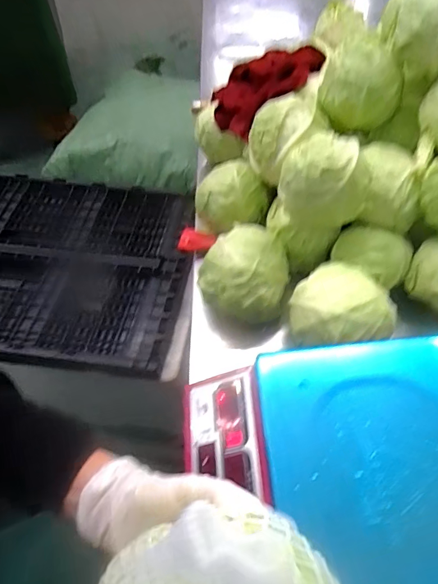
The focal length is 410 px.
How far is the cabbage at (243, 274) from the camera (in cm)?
55.5
